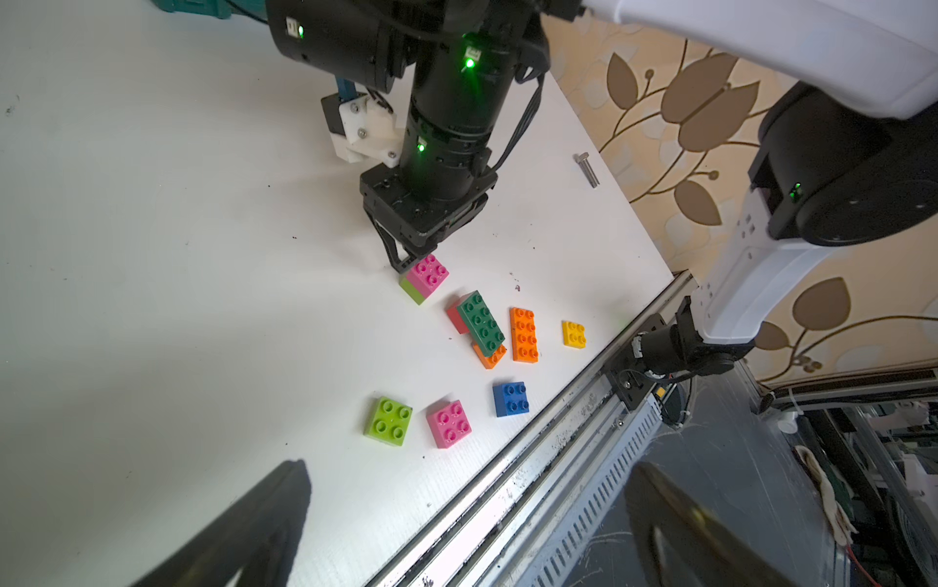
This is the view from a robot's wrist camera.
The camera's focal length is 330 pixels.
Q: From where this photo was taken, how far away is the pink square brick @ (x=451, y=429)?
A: Roughly 311 millimetres.
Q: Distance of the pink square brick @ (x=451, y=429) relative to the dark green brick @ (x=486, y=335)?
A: Estimated: 100 millimetres.
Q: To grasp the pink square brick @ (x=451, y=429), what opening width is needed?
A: Somewhere near 35 millimetres.
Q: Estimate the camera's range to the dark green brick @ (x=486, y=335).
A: Roughly 362 millimetres from the viewpoint.
